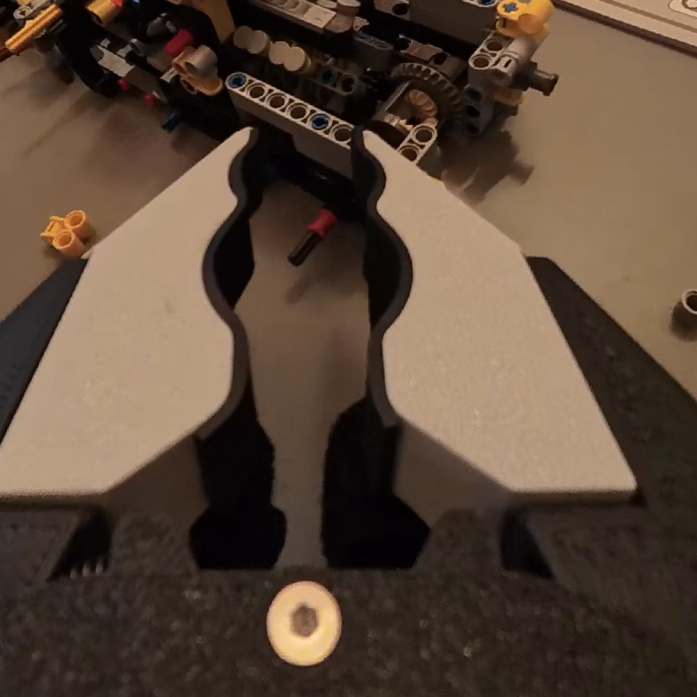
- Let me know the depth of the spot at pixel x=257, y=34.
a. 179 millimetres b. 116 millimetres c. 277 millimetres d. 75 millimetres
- a
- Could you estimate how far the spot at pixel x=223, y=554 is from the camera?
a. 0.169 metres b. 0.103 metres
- a
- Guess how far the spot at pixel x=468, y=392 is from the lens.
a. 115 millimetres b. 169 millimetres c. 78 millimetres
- c
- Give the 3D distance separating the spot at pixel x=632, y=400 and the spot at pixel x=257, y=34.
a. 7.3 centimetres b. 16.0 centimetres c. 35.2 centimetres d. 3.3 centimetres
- b
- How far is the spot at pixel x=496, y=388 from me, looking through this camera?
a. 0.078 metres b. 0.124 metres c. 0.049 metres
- a
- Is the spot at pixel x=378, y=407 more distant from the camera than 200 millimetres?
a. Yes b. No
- b
